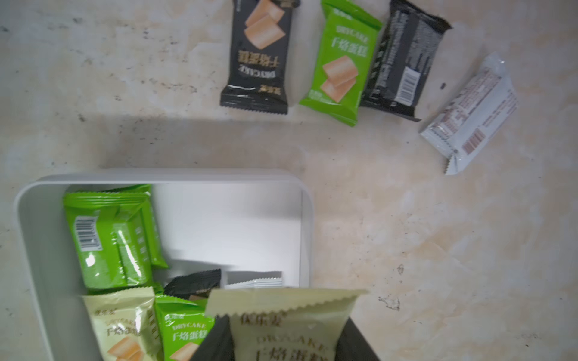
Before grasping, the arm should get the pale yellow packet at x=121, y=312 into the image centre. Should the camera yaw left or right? left
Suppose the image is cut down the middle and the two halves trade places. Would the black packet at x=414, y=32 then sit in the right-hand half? no
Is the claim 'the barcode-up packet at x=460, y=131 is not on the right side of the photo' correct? no
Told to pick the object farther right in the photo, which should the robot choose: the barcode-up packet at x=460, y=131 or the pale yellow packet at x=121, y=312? the barcode-up packet
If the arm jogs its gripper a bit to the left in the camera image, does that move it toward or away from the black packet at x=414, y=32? away from
